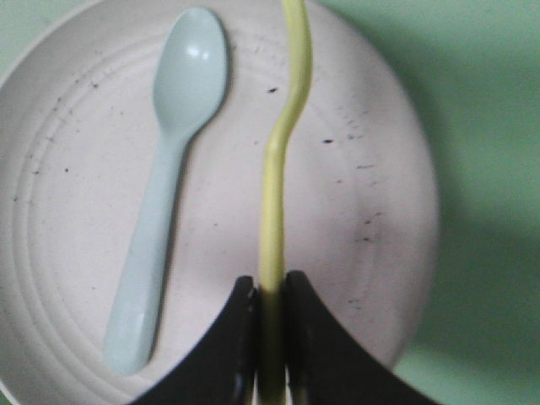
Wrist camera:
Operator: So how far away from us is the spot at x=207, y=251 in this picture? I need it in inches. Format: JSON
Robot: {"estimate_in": 7.1}
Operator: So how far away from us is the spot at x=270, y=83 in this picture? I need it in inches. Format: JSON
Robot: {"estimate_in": 7.1}
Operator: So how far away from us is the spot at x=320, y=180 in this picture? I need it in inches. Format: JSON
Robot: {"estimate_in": 6.9}
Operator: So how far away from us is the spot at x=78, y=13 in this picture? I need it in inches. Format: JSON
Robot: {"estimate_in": 6.8}
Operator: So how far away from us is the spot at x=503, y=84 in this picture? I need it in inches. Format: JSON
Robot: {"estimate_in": 6.7}
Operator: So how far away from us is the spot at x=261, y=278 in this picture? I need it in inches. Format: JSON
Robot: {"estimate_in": 4.2}
